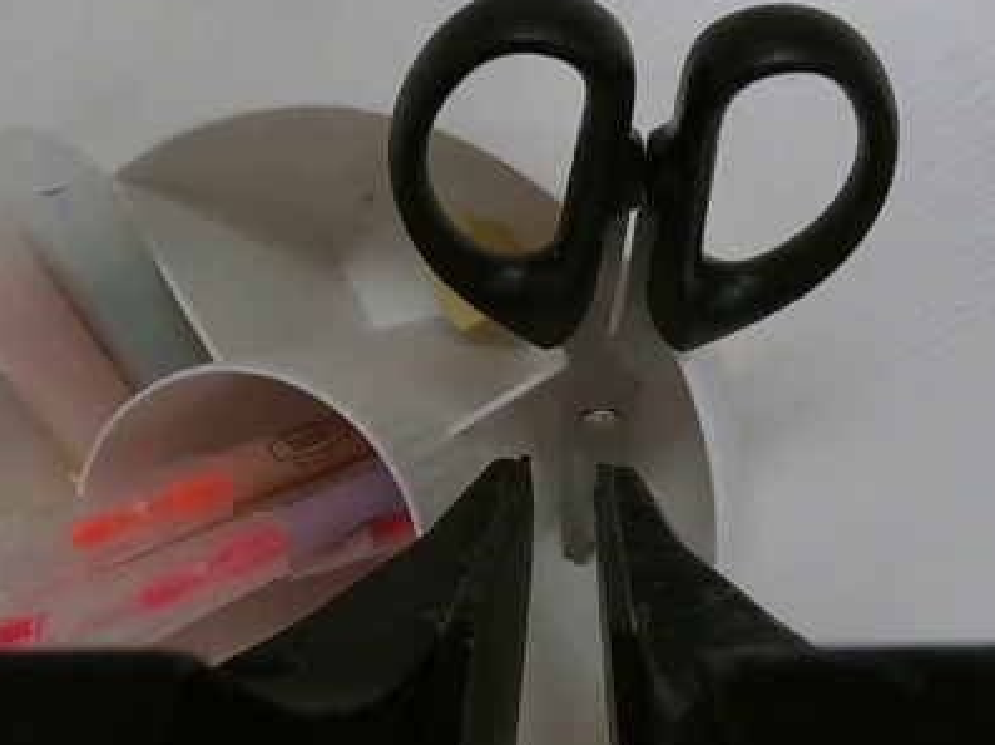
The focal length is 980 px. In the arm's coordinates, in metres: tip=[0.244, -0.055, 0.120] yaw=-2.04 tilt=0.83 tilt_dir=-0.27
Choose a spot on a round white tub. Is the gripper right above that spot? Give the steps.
Round white tub: pixel (33, 412)
Where the gripper would land: (671, 404)
Error right in the image ≈ -0.106 m
Error up in the image ≈ 0.008 m
Image right, in the arm's axes = (cos(yaw), sin(yaw)) = (cos(-2.04), sin(-2.04)) = (-0.452, -0.892)
Image up, in the arm's axes = (-sin(yaw), cos(yaw)) = (0.892, -0.452)
Move = error right × image right + error up × image up = -0.106 × (-0.452, -0.892) + 0.008 × (0.892, -0.452) = (0.055, 0.091) m
Target = tip + move = (0.244, -0.055) + (0.055, 0.091) = (0.299, 0.036) m
Length of the move = √(0.055² + 0.091²) = 0.106 m
Lined up (within 0.02 m)? 0.106 ≥ 0.02, so no
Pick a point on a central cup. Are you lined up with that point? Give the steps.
Central cup: pixel (291, 415)
Where the gripper would land: (671, 404)
Error right in the image ≈ -0.051 m
Error up in the image ≈ 0.009 m
Image right, in the arm's axes = (cos(yaw), sin(yaw)) = (cos(-2.04), sin(-2.04)) = (-0.452, -0.892)
Image up, in the arm's axes = (-sin(yaw), cos(yaw)) = (0.892, -0.452)
Move = error right × image right + error up × image up = -0.051 × (-0.452, -0.892) + 0.009 × (0.892, -0.452) = (0.031, 0.041) m
Target = tip + move = (0.244, -0.055) + (0.031, 0.041) = (0.275, -0.014) m
Length of the move = √(0.031² + 0.041²) = 0.051 m
Lined up (within 0.02 m)? 0.051 ≥ 0.02, so no
